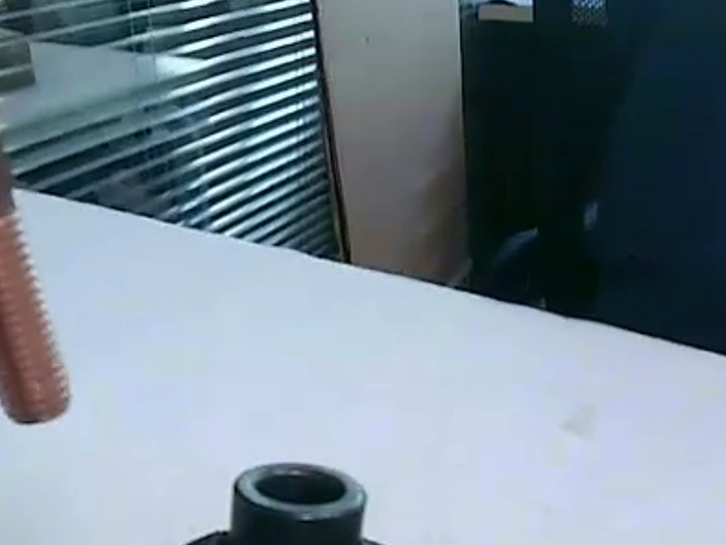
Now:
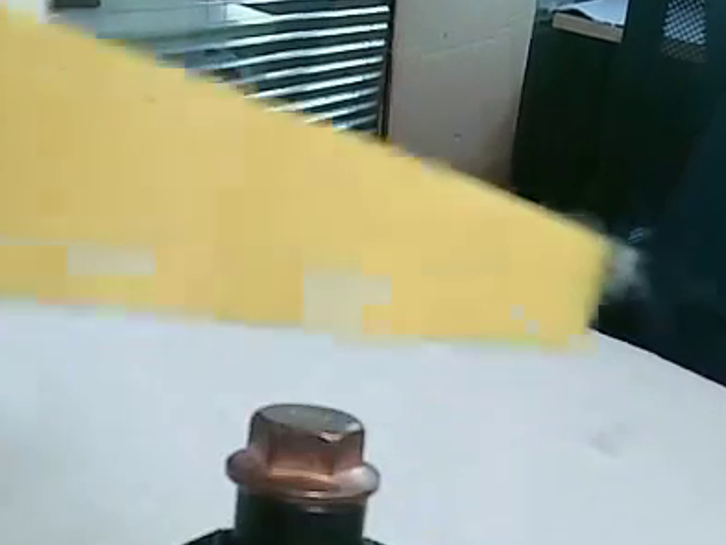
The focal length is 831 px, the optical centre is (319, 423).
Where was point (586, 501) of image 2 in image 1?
[570, 486]
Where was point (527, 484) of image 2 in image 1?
[509, 480]
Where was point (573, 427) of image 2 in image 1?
[548, 414]
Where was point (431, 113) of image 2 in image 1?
[373, 124]
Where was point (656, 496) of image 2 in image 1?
[640, 469]
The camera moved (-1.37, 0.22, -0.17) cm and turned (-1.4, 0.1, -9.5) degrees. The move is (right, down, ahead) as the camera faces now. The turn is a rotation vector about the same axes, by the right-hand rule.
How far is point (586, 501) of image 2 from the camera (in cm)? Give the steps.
Match in image 1: (570, 486)
Lens distortion: small
Corrected for the turn = (570, 486) rotated by (1.4, -0.1, 9.5) degrees = (556, 506)
Shift in x = 556 − 586 = -30 px
Pixels from centre = 556 − 319 = 237 px
Depth = (focal length × move right − pixels from centre × move ahead) ÷ shift = (831 × (-1.37) − 237 × (-0.17)) ÷ (-30) = (-1138.47 − (-40.29)) ÷ (-30) = -1098.18 ÷ (-30) = 36.6 cm
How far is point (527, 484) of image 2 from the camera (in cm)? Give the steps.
Match in image 1: (509, 480)
Lens distortion: small
Corrected for the turn = (509, 480) rotated by (1.4, -0.1, 9.5) degrees = (497, 490)
Shift in x = 497 − 527 = -30 px
Pixels from centre = 497 − 319 = 178 px
Depth = (focal length × move right − pixels from centre × move ahead) ÷ shift = (831 × (-1.37) − 178 × (-0.17)) ÷ (-30) = (-1138.47 − (-30.26)) ÷ (-30) = -1108.21 ÷ (-30) = 36.9 cm
